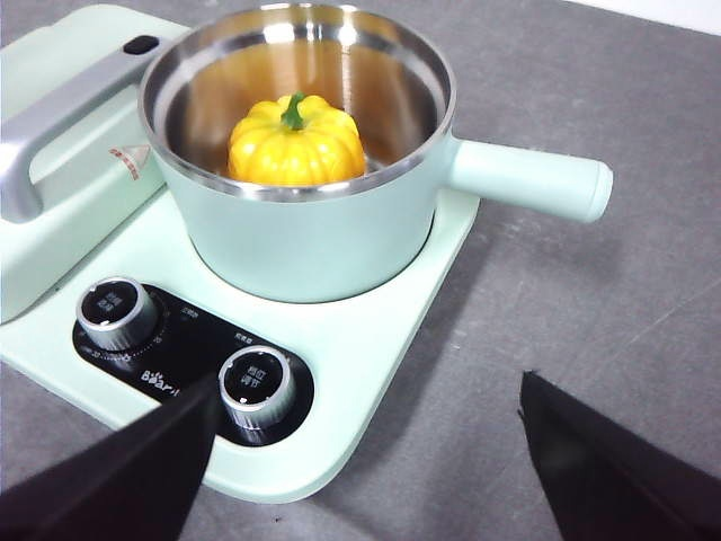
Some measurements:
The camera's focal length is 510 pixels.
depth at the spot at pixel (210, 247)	269 mm
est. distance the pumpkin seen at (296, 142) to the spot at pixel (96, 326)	140 mm
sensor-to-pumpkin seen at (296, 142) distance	285 mm
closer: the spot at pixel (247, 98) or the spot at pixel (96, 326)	the spot at pixel (96, 326)
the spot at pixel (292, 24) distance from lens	302 mm
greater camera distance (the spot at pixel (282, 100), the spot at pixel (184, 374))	the spot at pixel (282, 100)
